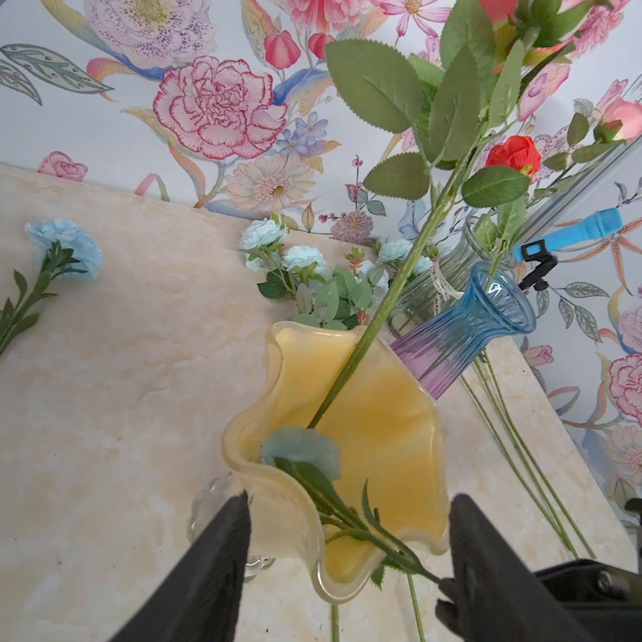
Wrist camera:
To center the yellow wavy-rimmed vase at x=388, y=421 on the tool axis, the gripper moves 25 millimeters to the right and 88 millimeters down.
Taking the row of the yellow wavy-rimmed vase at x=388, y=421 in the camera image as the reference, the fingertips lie below it.
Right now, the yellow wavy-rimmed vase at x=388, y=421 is 158 millimeters from the gripper tips.
